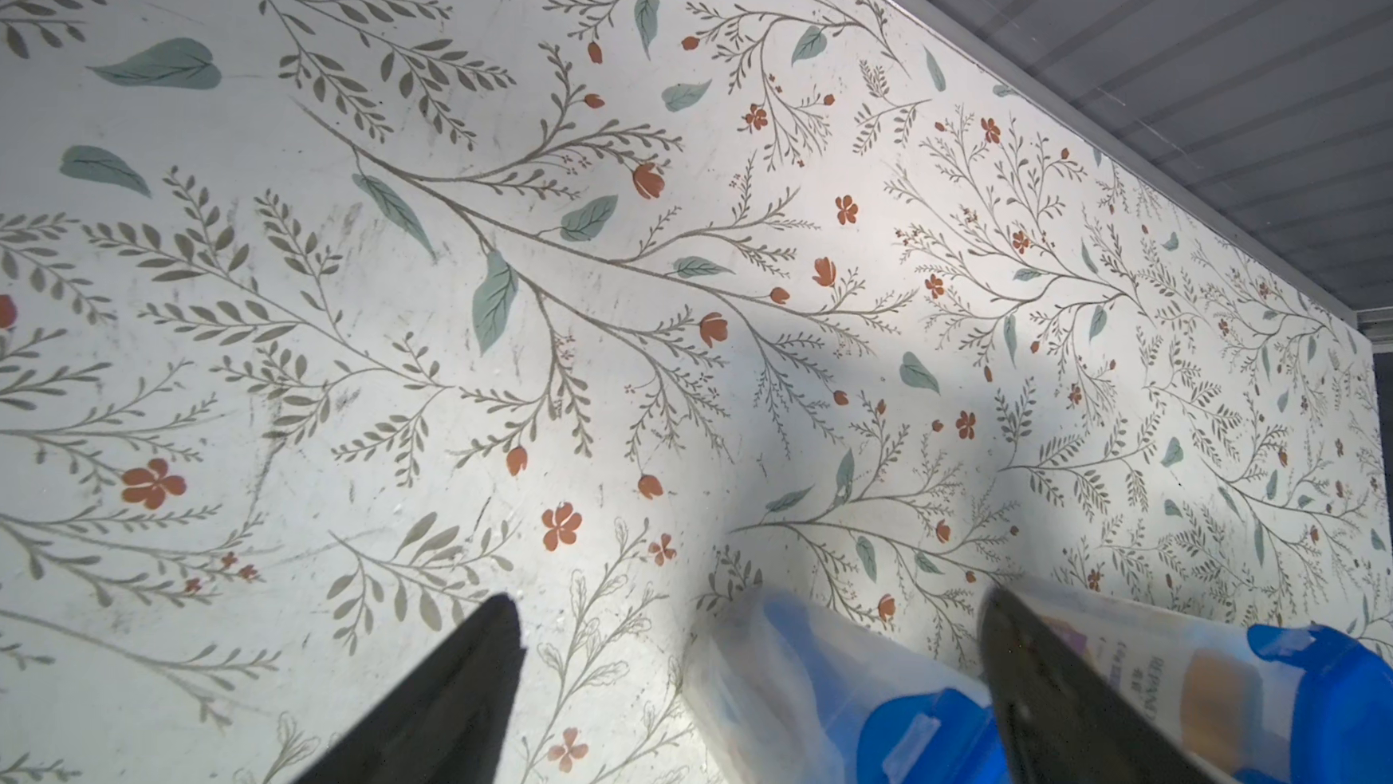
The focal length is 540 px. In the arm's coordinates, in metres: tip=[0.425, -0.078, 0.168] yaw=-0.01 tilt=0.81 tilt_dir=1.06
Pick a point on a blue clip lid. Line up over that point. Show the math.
Blue clip lid: at (1354, 745)
Going straight down, the gripper lands at: (586, 518)
Error right in the picture ≈ 0.252 m
Error up in the picture ≈ -0.073 m
Picture right, in the arm's axes = (cos(yaw), sin(yaw)) = (cos(-0.01), sin(-0.01)) = (1.000, -0.010)
Picture up, in the arm's axes = (-sin(yaw), cos(yaw)) = (0.010, 1.000)
Move = error right × picture right + error up × picture up = 0.252 × (1.000, -0.010) + (-0.073) × (0.010, 1.000) = (0.251, -0.076) m
New position = tip + move = (0.425, -0.078) + (0.251, -0.076) = (0.676, -0.154) m
Length of the move = √(0.251² + (-0.076)²) = 0.262 m
Already lined up (within 0.02 m)? 0.262 ≥ 0.02, so no
